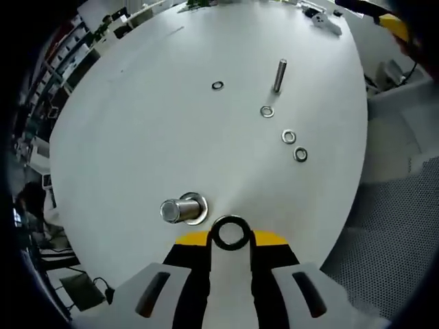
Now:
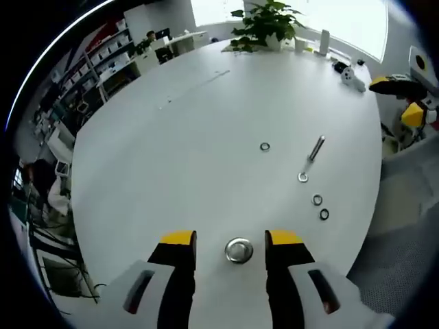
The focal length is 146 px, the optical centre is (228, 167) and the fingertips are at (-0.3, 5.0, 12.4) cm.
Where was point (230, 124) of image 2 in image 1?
[181, 72]
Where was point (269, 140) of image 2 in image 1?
[222, 78]
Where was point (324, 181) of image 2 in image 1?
[294, 114]
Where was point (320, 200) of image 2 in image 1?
[293, 137]
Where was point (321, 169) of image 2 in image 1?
[289, 101]
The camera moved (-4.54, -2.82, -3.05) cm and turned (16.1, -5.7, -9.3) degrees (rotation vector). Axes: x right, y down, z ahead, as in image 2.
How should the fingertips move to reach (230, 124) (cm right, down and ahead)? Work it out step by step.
Same point in image 1: (181, 72)
Lens distortion: too large to triangulate
Depth ≈ 30.5 cm
Right of the camera ≈ 0.5 cm
Down from the camera ≈ -9.3 cm
From the fingertips = (right, down, depth) - fingertips = (0.5, -9.3, 30.5) - (-0.3, 5.0, 12.4) = (0.8, -14.3, 18.1) cm
Between the fingers? no
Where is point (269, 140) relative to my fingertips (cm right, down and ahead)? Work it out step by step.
Same point in image 1: (222, 78)
Lens distortion: large, but it mostly cancels out here
With the camera's turn undone = (222, 78) rotated by (-16.1, 5.7, 9.3) degrees = (246, 128)
Parallax in x = 246 - 269 = -23 px
Pixels from centre = 246 - 228 = 18 px
Depth = (focal length * move right - pixels from centre * move ahead) / parallax = (146 * (-4.54) - 18 * (-3.05)) / (-23) = (-662.84 - (-54.9)) / (-23) = -607.94 / (-23) = 26.4 cm
Right of the camera ≈ 7.7 cm
Down from the camera ≈ -5.2 cm
From the fingertips = (right, down, depth) - fingertips = (7.7, -5.2, 26.4) - (-0.3, 5.0, 12.4) = (8.0, -10.2, 14.0) cm
Between the fingers? no
